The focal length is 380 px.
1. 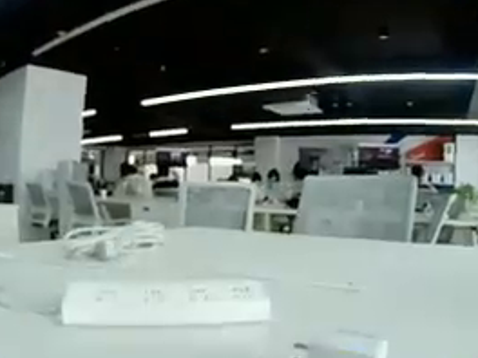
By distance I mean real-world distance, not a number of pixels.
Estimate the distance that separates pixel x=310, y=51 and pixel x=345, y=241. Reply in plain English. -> From pixel x=310, y=51 to pixel x=345, y=241 it is 3.62 metres.
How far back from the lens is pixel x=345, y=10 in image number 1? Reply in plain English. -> The distance between the lens and pixel x=345, y=10 in image number 1 is 3.35 metres.
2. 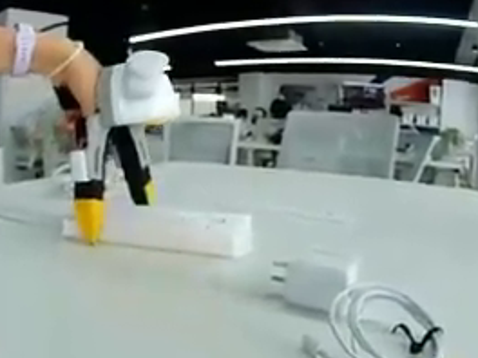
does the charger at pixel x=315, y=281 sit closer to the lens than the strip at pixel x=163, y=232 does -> yep
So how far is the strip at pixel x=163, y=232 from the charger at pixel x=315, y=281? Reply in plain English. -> A straight line from the strip at pixel x=163, y=232 to the charger at pixel x=315, y=281 would be 0.18 metres long.
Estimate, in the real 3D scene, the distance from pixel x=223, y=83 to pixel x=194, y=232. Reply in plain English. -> The distance from pixel x=223, y=83 to pixel x=194, y=232 is 4.89 metres.
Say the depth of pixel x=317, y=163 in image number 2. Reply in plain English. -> The depth of pixel x=317, y=163 in image number 2 is 1.38 metres.
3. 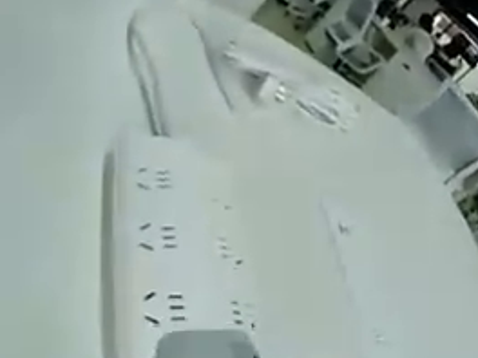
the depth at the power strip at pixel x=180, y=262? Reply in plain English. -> The distance between the camera and the power strip at pixel x=180, y=262 comes out to 0.22 metres.
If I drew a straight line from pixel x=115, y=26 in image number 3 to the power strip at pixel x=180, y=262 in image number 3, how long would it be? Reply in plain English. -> The power strip at pixel x=180, y=262 in image number 3 lies at a distance from pixel x=115, y=26 in image number 3 of about 0.32 metres.
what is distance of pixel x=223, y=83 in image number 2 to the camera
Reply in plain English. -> Pixel x=223, y=83 in image number 2 lies at roughly 5.08 metres from the camera.
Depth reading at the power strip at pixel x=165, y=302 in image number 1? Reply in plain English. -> The power strip at pixel x=165, y=302 in image number 1 sits 0.36 metres from the camera.
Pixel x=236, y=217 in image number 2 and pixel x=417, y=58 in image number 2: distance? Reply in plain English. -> A string stretched from pixel x=236, y=217 in image number 2 to pixel x=417, y=58 in image number 2 would measure 4.96 metres.
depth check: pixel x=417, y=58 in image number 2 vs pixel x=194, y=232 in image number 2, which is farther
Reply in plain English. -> From the camera's viewpoint, the farther of pixel x=417, y=58 in image number 2 and pixel x=194, y=232 in image number 2 is pixel x=417, y=58 in image number 2.
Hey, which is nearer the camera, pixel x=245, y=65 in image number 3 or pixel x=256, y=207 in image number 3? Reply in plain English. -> Looking at pixel x=245, y=65 in image number 3 and pixel x=256, y=207 in image number 3, the camera sits closer to pixel x=256, y=207 in image number 3.
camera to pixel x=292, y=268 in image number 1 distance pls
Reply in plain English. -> Seen from the camera, pixel x=292, y=268 in image number 1 lies at a depth of 0.66 metres.
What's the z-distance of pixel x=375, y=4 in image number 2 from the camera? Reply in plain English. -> The estimated depth of pixel x=375, y=4 in image number 2 from the camera is 3.92 metres.
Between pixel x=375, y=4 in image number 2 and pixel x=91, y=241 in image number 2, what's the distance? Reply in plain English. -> In the real scene, pixel x=375, y=4 in image number 2 and pixel x=91, y=241 in image number 2 are separated by 4.47 metres, point to point.
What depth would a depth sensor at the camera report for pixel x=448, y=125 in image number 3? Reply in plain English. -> Pixel x=448, y=125 in image number 3 has a depth from the camera of 1.66 metres.
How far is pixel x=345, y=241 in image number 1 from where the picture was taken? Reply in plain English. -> The depth of pixel x=345, y=241 in image number 1 is 1.04 metres.
